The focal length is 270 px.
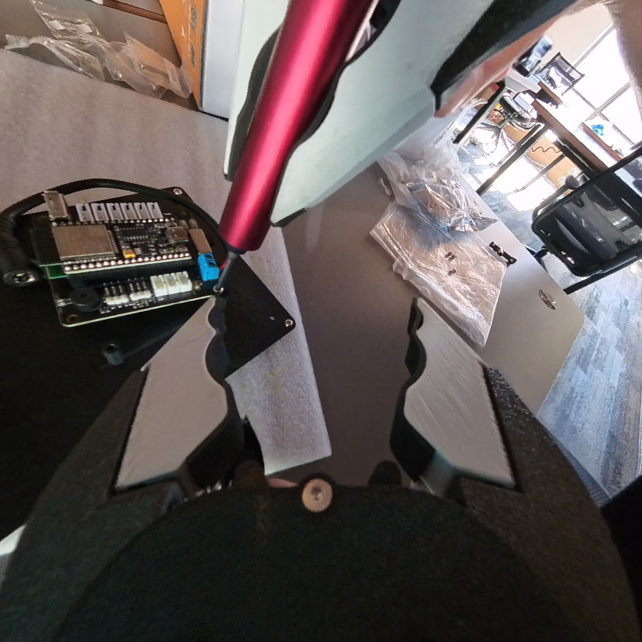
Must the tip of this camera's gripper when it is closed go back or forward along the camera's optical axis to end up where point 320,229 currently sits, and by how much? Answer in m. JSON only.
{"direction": "forward", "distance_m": 0.105}

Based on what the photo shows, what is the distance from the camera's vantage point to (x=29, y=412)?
0.357ft

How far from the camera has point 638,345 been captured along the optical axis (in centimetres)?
252.5

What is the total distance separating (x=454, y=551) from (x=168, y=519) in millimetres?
49

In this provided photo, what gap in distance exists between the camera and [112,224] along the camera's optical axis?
0.428 feet

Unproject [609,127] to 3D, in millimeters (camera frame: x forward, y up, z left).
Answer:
(2709, 1945, -2900)

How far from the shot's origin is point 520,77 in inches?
71.34

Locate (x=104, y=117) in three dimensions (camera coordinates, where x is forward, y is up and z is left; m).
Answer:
(0.204, 0.154, 0.164)

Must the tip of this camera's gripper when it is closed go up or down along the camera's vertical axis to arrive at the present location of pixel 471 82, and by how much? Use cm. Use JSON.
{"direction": "up", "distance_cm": 5.8}

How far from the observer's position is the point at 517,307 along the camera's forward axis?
356 mm

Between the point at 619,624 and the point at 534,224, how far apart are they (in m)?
2.234

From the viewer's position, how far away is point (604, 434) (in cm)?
159.9

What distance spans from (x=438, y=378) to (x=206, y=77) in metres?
0.314

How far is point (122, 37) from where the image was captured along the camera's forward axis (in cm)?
26.6

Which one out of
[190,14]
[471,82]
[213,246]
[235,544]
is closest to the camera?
[235,544]

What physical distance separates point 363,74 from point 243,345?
0.433ft

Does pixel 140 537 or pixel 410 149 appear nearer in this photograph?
pixel 140 537

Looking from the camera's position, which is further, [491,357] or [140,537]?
[491,357]

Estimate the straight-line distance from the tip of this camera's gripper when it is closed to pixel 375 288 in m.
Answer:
0.112

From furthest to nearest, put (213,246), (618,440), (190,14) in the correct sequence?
(618,440), (190,14), (213,246)

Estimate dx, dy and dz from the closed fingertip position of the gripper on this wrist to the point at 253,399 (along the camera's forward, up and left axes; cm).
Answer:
(0.2, -6.0, 3.9)

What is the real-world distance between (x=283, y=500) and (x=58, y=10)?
0.433 meters

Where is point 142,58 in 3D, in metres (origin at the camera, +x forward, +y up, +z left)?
(0.243, 0.237, 0.161)

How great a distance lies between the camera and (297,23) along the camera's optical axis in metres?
0.069

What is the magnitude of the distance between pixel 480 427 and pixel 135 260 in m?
0.148

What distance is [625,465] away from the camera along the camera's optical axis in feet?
5.027

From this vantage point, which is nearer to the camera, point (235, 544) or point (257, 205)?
point (235, 544)
